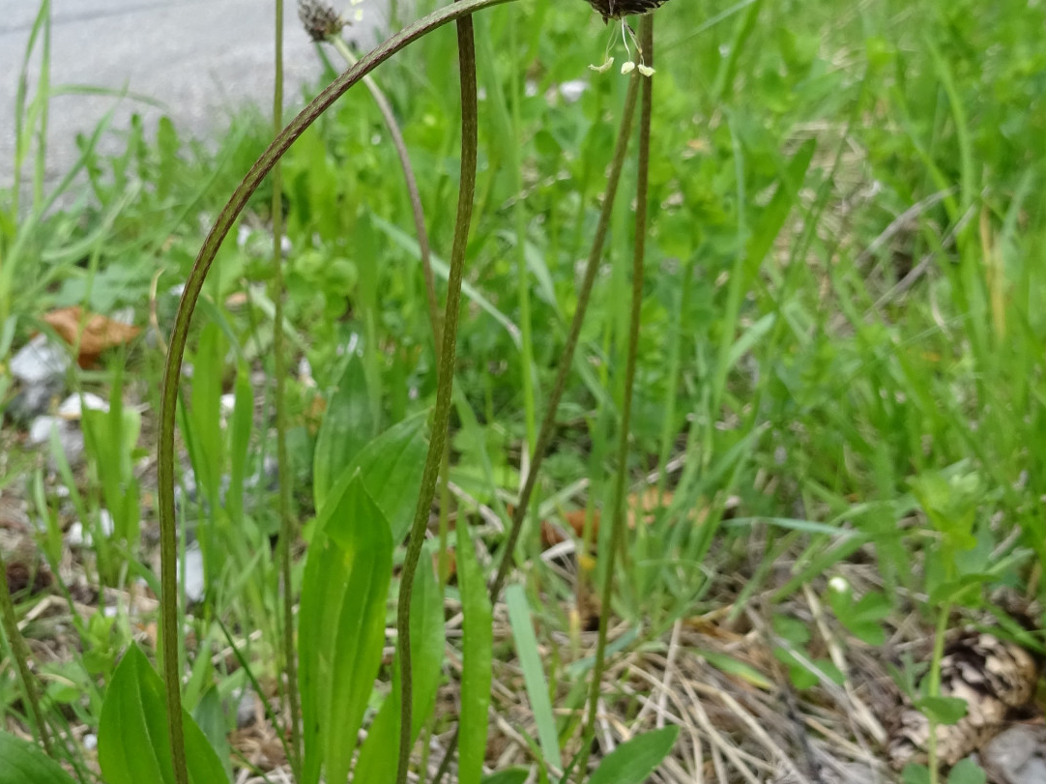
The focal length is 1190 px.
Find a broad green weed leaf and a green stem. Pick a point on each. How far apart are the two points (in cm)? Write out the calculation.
Broad green weed leaf: pixel (341, 641), depth: about 35.2 cm
Green stem: pixel (564, 361), depth: about 38.2 cm
Difference in the image plane: about 11.0 cm
Depth difference = 38.2 - 35.2 = 3.0 cm
Total distance = sqrt(difference in the image plane^2 + depth difference^2) = sqrt(11.0^2 + 3.0^2) = 11.4 cm
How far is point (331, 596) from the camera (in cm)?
35.3
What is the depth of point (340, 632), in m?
0.351
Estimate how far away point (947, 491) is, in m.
0.419
